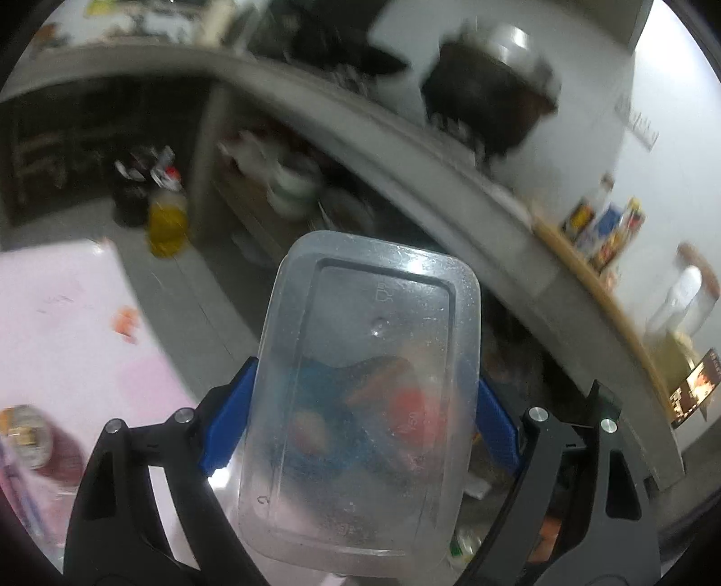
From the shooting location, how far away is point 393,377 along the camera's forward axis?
0.308 feet

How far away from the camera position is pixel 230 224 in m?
1.087

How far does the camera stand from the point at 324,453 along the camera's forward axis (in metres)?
0.082

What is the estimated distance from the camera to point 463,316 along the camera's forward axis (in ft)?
0.341

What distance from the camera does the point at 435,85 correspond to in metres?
0.442

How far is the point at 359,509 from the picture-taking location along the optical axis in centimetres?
7.4

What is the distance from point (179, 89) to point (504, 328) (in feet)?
5.399

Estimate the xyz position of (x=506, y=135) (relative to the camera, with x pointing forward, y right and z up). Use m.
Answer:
(0.449, 0.295, 0.312)

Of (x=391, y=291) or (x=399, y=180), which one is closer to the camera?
(x=391, y=291)

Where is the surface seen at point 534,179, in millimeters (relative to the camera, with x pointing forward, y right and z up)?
(573, 441, 277)

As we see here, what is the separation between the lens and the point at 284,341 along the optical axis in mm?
96

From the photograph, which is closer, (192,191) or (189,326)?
(189,326)

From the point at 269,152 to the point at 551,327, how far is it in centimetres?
87.6

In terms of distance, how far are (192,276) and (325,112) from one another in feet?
2.694

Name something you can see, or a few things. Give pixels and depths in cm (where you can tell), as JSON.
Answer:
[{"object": "can", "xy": [23, 435]}, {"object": "grey concrete counter", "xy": [406, 153], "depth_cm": 35.7}, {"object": "clear plastic food container", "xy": [365, 388]}]

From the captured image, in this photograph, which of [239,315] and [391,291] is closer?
[391,291]

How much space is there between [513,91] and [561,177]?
0.281 m

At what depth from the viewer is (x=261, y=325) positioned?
94.0 centimetres
